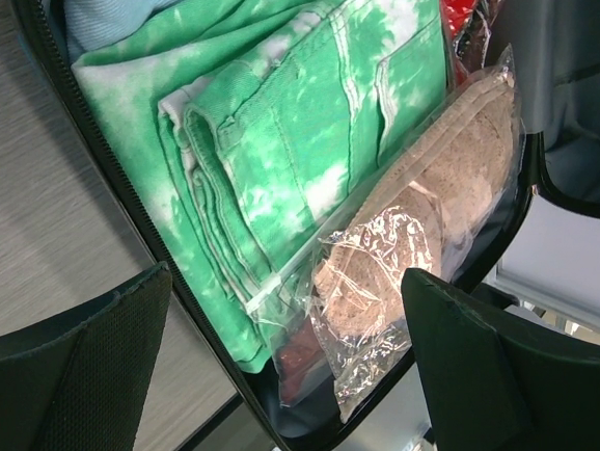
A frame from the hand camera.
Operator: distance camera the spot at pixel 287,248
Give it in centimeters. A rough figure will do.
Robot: 26 cm
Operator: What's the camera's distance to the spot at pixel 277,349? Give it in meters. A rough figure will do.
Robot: 0.28 m
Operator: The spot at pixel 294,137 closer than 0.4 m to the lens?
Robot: yes
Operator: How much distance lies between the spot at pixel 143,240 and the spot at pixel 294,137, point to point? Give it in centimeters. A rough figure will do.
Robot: 9 cm
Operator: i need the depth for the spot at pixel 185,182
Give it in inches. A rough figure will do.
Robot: 8 in
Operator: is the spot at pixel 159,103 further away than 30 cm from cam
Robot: no
